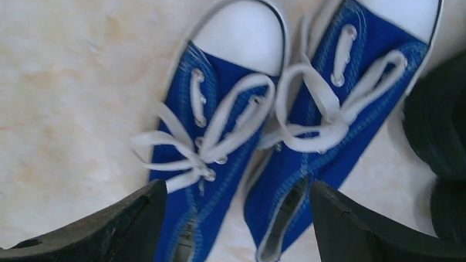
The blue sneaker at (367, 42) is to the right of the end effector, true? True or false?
True

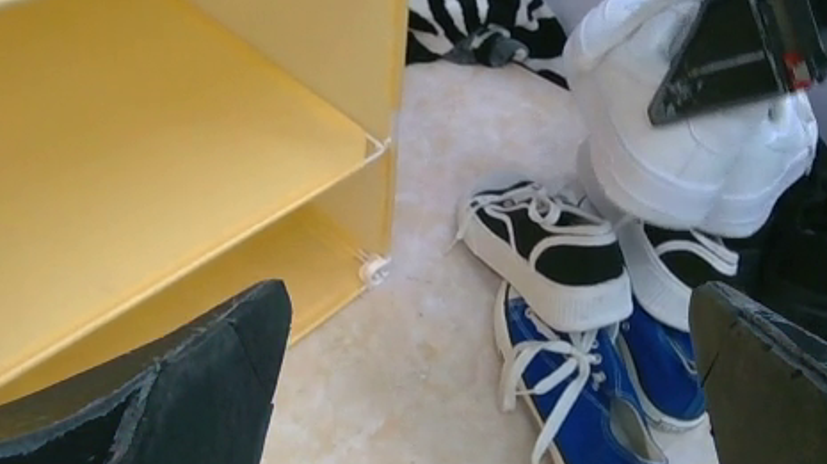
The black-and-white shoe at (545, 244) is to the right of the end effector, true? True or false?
True

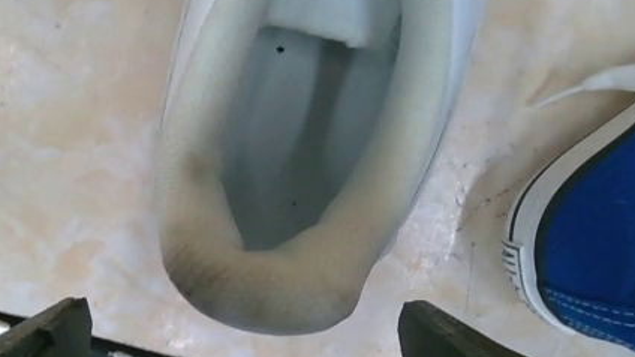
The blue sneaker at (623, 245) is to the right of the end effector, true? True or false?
True

